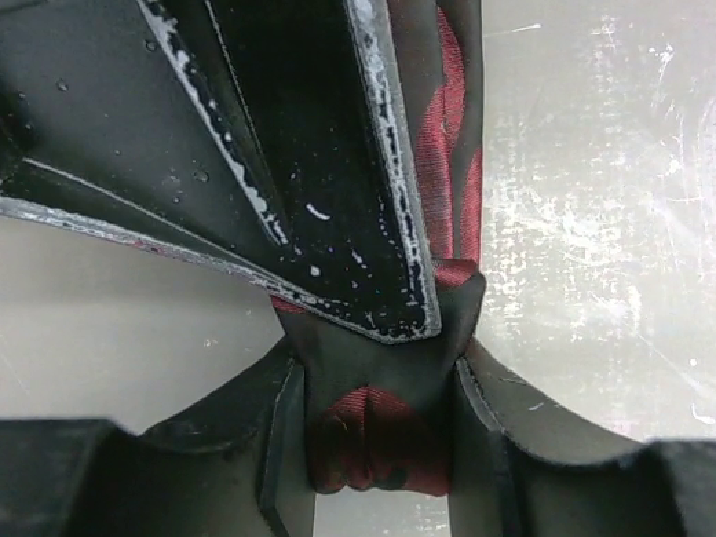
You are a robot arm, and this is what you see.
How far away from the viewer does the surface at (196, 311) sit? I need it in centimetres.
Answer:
About 15.8 centimetres
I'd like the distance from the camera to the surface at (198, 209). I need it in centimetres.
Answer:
About 8.3 centimetres
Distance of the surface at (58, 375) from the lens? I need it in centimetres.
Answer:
About 16.5 centimetres
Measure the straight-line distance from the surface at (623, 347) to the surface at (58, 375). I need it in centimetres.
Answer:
About 16.5 centimetres
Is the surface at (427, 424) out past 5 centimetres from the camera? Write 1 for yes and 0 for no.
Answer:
1
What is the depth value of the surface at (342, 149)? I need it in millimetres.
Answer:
About 76 millimetres
